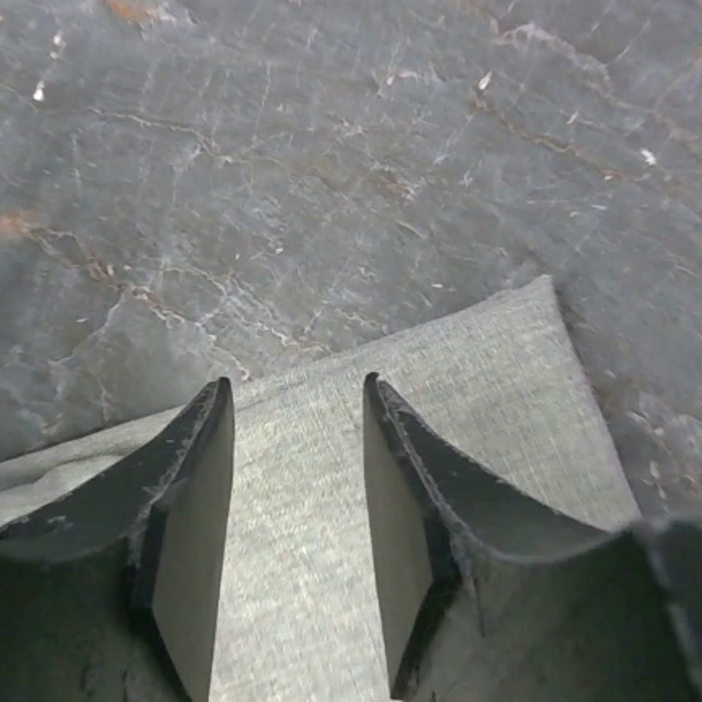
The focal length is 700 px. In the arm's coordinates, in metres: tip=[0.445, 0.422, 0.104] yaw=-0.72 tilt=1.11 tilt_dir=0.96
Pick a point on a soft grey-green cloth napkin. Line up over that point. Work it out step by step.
Soft grey-green cloth napkin: pixel (482, 369)
Where the gripper would land: (357, 420)
Error right in the image ≈ 0.041 m
Error up in the image ≈ 0.016 m
Image right, in the arm's axes = (cos(yaw), sin(yaw)) = (cos(-0.72), sin(-0.72)) = (0.752, -0.659)
Image up, in the arm's axes = (-sin(yaw), cos(yaw)) = (0.659, 0.752)
Move = error right × image right + error up × image up = 0.041 × (0.752, -0.659) + 0.016 × (0.659, 0.752) = (0.041, -0.015) m
New position = tip + move = (0.445, 0.422) + (0.041, -0.015) = (0.486, 0.407) m
Length of the move = √(0.041² + (-0.015)²) = 0.044 m
Already lined up (within 0.02 m)? 0.044 ≥ 0.02, so no
